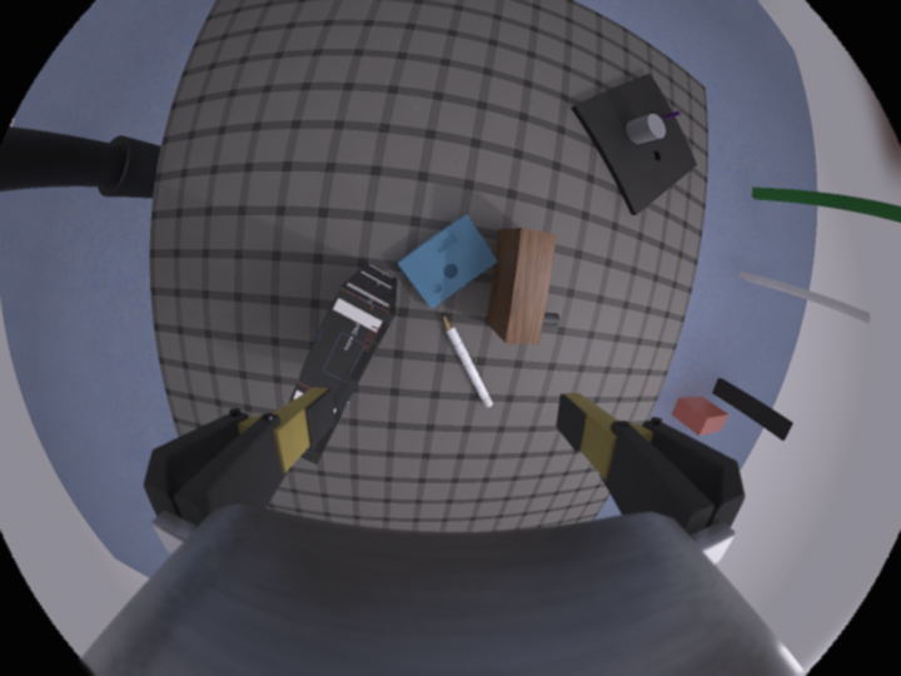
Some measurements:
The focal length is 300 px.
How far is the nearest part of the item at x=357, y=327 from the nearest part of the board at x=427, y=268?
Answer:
approximately 1.0 centimeters
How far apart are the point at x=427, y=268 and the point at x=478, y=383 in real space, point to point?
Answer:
approximately 15.5 centimeters
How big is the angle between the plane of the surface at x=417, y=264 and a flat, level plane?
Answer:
approximately 0°
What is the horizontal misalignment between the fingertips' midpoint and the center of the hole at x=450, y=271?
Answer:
approximately 5.2 centimeters
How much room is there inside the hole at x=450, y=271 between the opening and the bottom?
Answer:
approximately 1.0 centimeters
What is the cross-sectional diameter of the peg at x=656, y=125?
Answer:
approximately 3.4 centimeters
